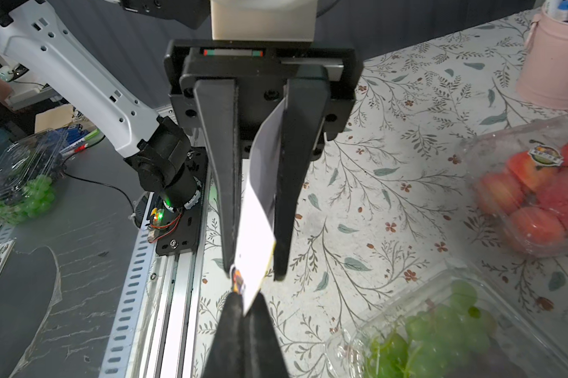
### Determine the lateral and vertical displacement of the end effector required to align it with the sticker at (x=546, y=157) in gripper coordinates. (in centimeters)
29cm to the right; 5cm down.

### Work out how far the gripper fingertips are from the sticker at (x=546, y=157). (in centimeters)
~35cm.

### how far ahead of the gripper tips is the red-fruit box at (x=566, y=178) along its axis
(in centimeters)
~18cm.

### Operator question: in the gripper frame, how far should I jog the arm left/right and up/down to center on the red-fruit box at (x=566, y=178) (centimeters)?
31cm to the right; 6cm down.

